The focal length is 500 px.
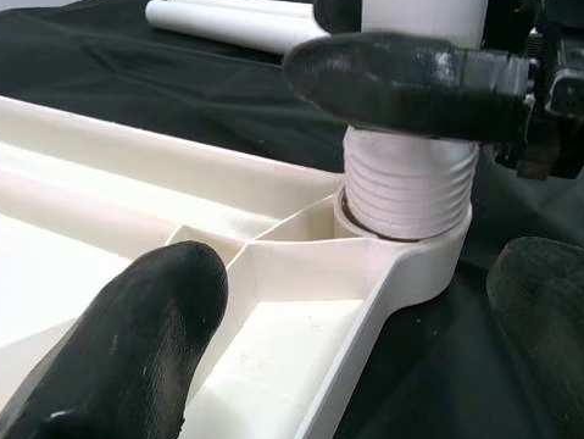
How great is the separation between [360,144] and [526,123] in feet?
0.18

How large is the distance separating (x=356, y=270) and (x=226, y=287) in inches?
3.50

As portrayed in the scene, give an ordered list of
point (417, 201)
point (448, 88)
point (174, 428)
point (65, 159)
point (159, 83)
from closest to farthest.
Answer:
1. point (174, 428)
2. point (448, 88)
3. point (417, 201)
4. point (65, 159)
5. point (159, 83)

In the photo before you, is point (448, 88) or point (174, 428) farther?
point (448, 88)

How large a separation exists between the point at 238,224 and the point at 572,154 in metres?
0.14

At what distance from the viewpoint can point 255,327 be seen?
18.3 cm

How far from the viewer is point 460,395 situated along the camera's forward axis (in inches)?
6.62

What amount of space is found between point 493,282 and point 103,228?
0.17m

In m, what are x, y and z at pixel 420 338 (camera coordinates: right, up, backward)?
(0.050, -0.046, -0.188)

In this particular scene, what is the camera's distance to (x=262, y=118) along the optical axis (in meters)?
0.32

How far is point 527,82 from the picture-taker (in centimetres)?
11.9

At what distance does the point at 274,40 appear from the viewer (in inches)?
14.73

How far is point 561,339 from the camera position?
74 millimetres

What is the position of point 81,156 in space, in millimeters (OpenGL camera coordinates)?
(-110, 33, -266)

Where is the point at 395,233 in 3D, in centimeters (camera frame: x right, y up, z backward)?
(3.7, -0.5, -17.5)

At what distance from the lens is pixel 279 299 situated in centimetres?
19.0

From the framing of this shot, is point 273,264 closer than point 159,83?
Yes

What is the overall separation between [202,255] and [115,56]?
37.9 cm

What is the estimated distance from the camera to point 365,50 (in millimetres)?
123

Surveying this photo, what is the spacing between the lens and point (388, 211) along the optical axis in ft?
0.56

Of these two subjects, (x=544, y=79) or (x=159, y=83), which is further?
(x=159, y=83)

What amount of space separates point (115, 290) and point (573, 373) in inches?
2.71

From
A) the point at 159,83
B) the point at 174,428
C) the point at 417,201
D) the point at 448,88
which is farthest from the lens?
the point at 159,83
